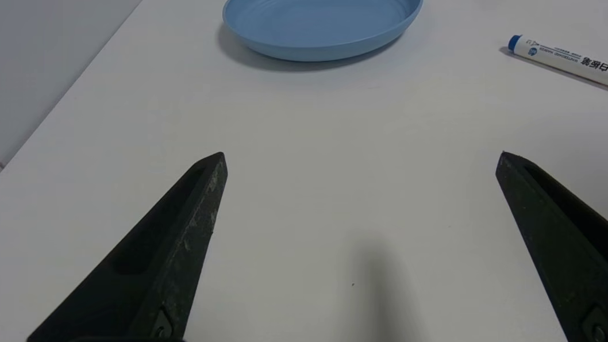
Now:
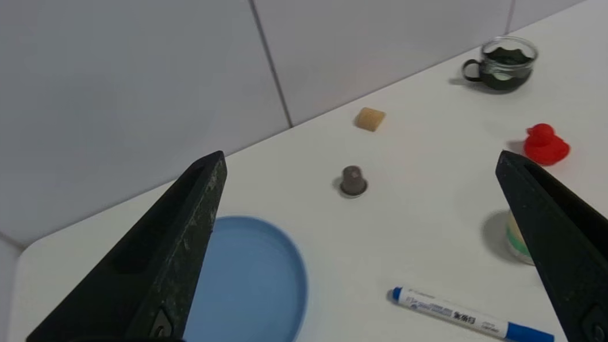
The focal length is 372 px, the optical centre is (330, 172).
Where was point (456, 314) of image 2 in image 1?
[584, 60]
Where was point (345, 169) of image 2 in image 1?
out of view
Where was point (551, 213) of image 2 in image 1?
on the gripper
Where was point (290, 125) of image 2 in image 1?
out of view
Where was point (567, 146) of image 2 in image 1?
out of view
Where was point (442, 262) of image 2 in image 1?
[577, 43]
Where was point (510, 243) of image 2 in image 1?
out of view
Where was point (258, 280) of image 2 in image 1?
[365, 13]
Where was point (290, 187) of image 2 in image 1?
out of view
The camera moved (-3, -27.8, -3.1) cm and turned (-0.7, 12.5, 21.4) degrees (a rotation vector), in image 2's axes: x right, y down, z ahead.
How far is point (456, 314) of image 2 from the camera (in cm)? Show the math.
In image 1: (584, 60)
Lens distortion: small
With the camera's turn undone = (584, 60) rotated by (0.7, -12.5, -21.4) degrees = (430, 3)
Disparity in y = 3 - 314 = -311 px
Pixels from centre = 3 - 172 = -169 px
Depth = (focal length × move down - pixels from centre × move ahead) / disparity = (372 × (-27.8) - (-169) × (-3.1)) / (-311) = (-10341.6 - 523.9) / (-311) = -10865.5 / (-311) = 34.9 cm
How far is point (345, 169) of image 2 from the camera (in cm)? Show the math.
In image 1: out of view, so can't triangulate
Depth ≈ 46.0 cm
